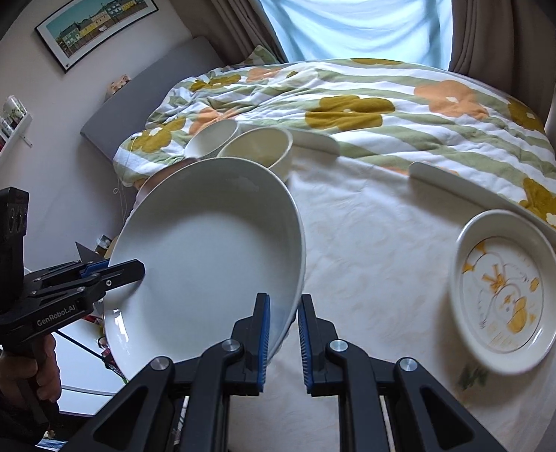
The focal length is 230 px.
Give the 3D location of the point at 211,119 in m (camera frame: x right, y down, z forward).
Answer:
(-0.318, -0.515, 0.984)

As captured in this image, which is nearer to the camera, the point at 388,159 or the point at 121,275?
the point at 121,275

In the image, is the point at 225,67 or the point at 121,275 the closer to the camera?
the point at 121,275

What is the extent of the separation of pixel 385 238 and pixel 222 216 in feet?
0.58

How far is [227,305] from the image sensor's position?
13.6cm

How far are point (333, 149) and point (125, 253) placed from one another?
0.951 ft

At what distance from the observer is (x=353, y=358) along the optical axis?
2.48 inches

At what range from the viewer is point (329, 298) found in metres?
0.22

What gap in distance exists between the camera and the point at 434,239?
0.21 m

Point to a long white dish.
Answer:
(480, 197)

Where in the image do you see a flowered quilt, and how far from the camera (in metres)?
(356, 100), 0.691 metres

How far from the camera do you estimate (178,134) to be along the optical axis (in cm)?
92.5

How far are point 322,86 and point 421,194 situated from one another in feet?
2.66

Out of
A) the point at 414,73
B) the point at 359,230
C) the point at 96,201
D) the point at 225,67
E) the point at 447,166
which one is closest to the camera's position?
the point at 359,230

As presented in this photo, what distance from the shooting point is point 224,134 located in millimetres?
412

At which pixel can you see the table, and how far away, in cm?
(375, 231), 24.4 cm

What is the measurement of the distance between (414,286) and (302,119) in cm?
69.2

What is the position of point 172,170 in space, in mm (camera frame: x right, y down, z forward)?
(-185, -99, 366)

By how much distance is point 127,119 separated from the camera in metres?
1.01

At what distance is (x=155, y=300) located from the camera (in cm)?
15.3

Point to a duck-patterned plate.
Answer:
[506, 299]
